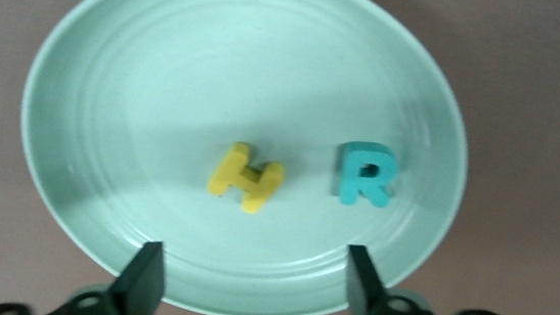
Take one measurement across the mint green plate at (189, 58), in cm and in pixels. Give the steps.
True size ≈ 19.1 cm
Opposite edges: (22, 102), (465, 176)
Size in the image = √((465 − 22)² + (176 − 102)²) = 449 px
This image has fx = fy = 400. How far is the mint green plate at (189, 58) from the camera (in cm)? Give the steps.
Distance = focal length × true size / size in the image = 400 × 19.1 / 449 = 17.0 cm
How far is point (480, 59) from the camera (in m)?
0.173
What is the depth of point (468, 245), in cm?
23.0
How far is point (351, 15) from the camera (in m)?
0.154
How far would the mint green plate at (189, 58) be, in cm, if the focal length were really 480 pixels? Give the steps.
Distance = focal length × true size / size in the image = 480 × 19.1 / 449 = 20.4 cm
